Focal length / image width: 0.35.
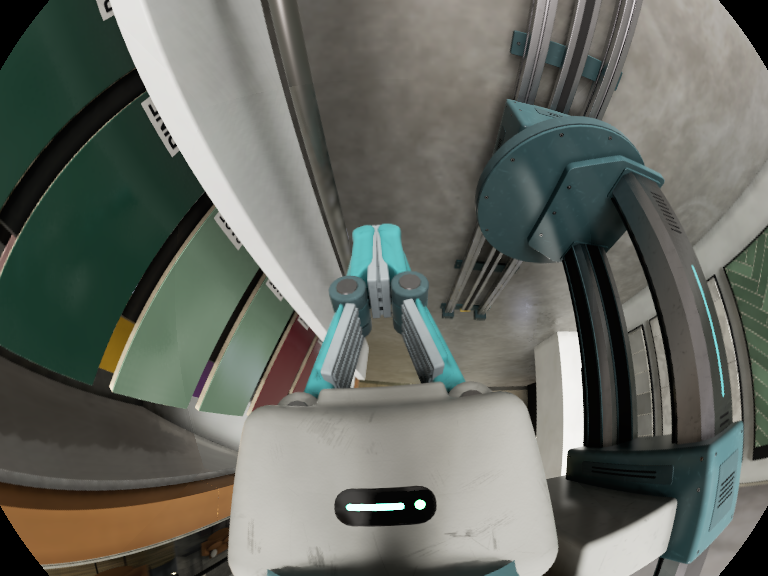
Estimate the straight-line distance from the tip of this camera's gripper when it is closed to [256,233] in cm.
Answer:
7.3

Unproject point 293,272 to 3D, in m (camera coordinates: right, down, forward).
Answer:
(-0.069, -0.012, 0.196)

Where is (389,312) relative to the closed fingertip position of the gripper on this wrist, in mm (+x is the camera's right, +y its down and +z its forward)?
(5, 26, -17)

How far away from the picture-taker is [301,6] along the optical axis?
0.311 m

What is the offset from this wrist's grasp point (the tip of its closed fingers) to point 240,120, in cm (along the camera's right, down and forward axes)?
(-7.0, -7.0, -3.3)

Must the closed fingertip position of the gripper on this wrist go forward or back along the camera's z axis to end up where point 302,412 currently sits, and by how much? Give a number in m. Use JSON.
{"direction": "back", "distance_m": 0.081}

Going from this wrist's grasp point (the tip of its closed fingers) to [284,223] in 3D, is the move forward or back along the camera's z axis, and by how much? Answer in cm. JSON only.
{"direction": "forward", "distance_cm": 3.7}

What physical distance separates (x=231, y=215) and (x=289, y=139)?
7.5 centimetres

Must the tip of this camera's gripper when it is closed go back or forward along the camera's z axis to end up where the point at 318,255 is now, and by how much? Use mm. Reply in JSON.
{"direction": "forward", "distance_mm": 116}

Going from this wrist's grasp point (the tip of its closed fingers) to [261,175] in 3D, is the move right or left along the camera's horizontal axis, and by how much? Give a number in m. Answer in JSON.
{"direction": "left", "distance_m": 0.068}

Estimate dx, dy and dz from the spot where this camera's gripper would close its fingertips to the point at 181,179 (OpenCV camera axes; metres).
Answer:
(-0.149, -0.066, 0.012)

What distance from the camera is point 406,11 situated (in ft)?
1.073

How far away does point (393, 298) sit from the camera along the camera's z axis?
0.338 feet

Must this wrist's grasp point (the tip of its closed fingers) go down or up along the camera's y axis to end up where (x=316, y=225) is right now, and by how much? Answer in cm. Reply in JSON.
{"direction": "up", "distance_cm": 4.3}

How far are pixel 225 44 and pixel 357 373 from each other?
0.563m

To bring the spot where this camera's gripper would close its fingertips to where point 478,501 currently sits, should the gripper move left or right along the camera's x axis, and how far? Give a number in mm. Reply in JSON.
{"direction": "right", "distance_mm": 21}

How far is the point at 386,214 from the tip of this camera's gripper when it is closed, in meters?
0.813

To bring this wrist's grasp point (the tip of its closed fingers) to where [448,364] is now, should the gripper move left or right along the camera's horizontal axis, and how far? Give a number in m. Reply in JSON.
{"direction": "right", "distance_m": 0.023}

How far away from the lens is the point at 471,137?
599 mm

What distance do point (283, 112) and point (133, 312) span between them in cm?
18.6
